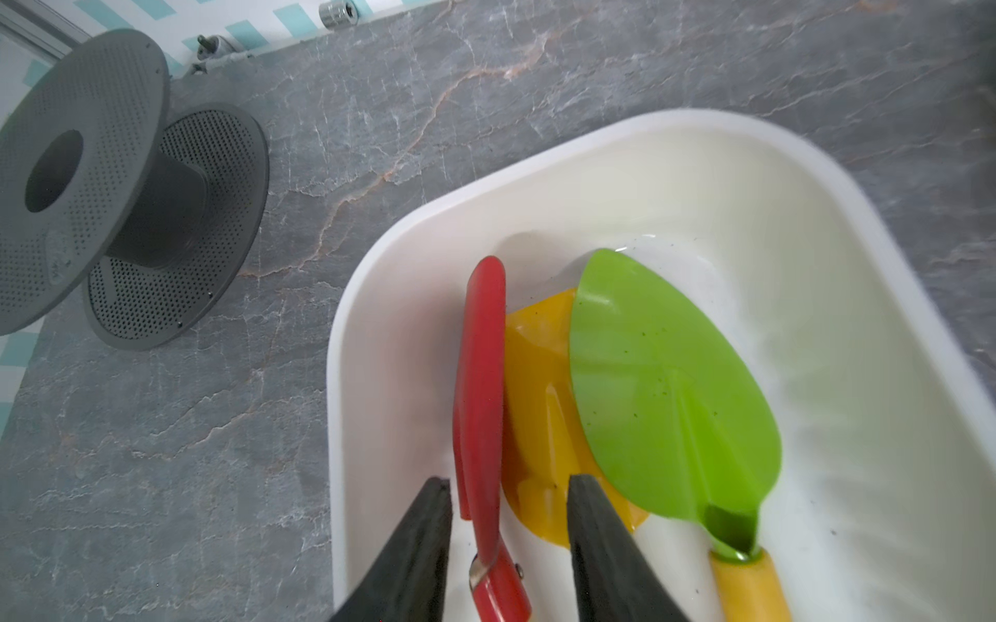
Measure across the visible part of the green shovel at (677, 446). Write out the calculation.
Real size ≈ 5.7 cm
Opposite edges: (620, 492), (757, 385)
Apparent size = sqrt((757 - 620)^2 + (492 - 385)^2) = 174 px
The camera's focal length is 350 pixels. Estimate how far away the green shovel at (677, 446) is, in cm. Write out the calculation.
Distance from the camera = focal length * real size / apparent size = 350 * 5.7 / 174 = 11.5 cm
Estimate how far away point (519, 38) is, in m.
0.216
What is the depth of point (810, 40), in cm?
16.6
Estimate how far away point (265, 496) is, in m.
0.193
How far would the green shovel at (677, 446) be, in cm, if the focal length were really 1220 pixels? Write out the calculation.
Distance from the camera = focal length * real size / apparent size = 1220 * 5.7 / 174 = 40.0 cm
